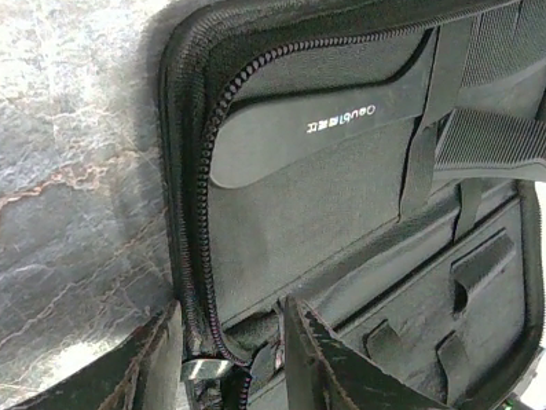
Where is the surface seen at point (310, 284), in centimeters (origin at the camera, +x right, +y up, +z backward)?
(1.2, -2.7, -18.0)

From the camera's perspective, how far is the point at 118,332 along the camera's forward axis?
0.448 feet

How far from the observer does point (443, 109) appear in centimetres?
19.6

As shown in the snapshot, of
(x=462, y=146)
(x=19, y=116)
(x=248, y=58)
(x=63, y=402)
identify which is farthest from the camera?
(x=462, y=146)

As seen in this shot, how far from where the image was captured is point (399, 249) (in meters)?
0.21

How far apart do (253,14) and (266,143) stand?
0.100 feet

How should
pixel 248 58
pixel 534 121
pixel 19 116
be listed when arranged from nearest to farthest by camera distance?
pixel 19 116, pixel 248 58, pixel 534 121

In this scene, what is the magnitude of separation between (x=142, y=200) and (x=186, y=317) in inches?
1.46

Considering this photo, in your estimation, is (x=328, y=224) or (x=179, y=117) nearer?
(x=179, y=117)

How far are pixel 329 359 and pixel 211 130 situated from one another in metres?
0.06

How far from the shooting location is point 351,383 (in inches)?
3.39

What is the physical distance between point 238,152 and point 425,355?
16.1 centimetres

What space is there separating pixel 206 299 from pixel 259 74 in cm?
5.8

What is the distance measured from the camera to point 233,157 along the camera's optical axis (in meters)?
0.13

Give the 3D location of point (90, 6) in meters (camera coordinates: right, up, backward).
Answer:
(-0.034, 0.037, -0.100)

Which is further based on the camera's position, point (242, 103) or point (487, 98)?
point (487, 98)

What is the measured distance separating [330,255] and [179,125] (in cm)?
8.4

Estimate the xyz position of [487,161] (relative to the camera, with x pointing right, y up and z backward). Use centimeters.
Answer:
(8.8, 1.8, -22.9)

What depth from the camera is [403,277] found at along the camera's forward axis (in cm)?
22.5

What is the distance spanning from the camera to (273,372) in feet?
0.57

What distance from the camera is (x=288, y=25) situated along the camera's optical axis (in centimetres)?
12.9

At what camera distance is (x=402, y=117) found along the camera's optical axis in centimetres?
17.8

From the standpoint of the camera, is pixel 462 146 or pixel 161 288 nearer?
pixel 161 288
